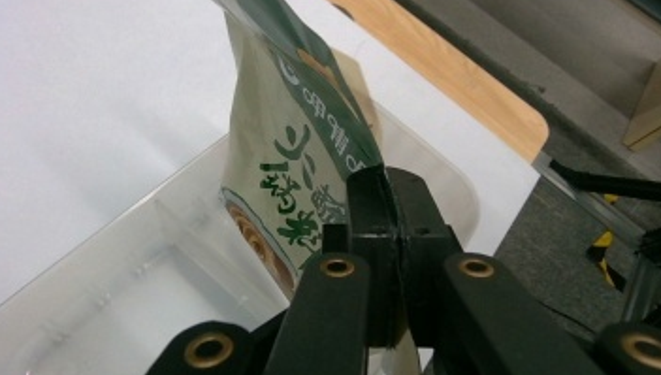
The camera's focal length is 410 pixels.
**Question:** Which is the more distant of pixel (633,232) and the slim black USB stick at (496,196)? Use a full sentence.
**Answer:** No slim black USB stick in view, so I can't say.

**Question:** please estimate depth for pixel (552,32)
Use a full sentence.
**Answer:** From the look of it, pixel (552,32) is 1504 millimetres from the camera.

**Question:** Estimate depth: pixel (481,44). Use a full sentence.
**Answer:** From the viewpoint of this photo, pixel (481,44) is 1383 millimetres away.

**Question:** Which is farther out, the bin at (117,279) or pixel (580,2)? Use a full sentence.
**Answer:** When the bin at (117,279) and pixel (580,2) are compared by camera distance, the farther is pixel (580,2).

